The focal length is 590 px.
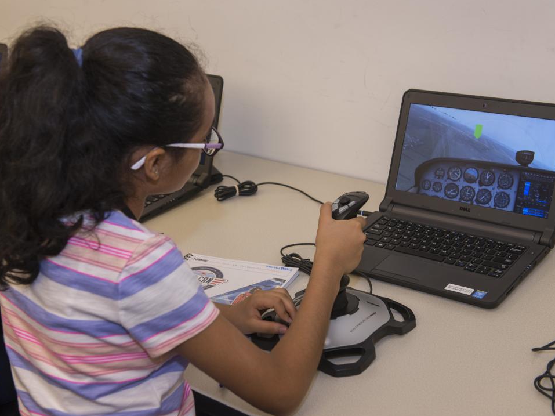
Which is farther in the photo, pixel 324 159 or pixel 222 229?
pixel 324 159

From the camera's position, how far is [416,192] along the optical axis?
4.15 ft

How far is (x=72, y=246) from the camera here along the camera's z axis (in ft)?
2.22

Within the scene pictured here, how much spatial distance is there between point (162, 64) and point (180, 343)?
1.07 ft

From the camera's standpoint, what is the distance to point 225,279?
1.06 meters

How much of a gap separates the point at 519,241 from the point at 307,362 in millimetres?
577

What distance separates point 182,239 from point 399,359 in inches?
21.4

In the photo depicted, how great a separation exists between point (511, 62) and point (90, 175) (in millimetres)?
974

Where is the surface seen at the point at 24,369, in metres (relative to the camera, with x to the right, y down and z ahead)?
(-0.33, 0.21, 0.77)

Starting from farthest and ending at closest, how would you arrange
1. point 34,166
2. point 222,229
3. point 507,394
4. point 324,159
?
1. point 324,159
2. point 222,229
3. point 507,394
4. point 34,166

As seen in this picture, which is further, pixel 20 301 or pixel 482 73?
pixel 482 73

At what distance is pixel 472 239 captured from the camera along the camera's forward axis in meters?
1.15

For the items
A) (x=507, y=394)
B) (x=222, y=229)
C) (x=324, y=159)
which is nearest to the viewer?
(x=507, y=394)

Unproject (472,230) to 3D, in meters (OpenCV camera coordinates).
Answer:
(0.39, 0.05, 1.18)

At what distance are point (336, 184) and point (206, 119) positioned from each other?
2.55 ft

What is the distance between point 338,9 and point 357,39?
85 millimetres

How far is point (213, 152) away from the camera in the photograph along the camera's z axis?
90 centimetres

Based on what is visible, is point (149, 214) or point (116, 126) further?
point (149, 214)

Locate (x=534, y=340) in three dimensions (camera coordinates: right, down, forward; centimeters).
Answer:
(38, 20, 89)

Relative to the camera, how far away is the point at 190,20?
167 centimetres

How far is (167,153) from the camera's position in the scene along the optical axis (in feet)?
2.47

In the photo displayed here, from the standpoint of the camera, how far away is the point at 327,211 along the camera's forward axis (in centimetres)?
95

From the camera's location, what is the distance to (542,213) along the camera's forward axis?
1.13m
